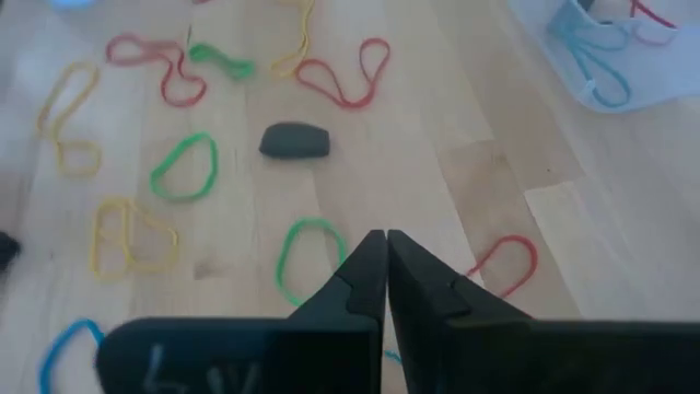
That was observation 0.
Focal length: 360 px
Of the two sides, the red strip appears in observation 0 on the left.
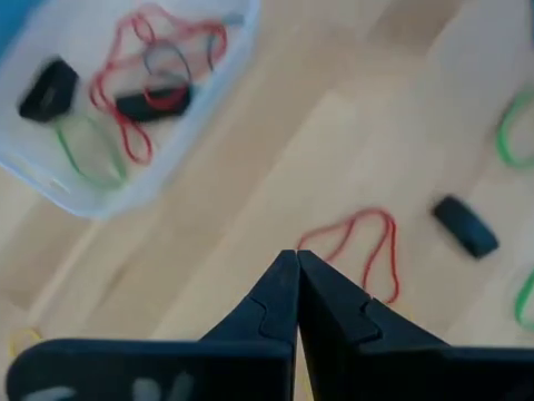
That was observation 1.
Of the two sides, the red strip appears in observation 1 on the right.
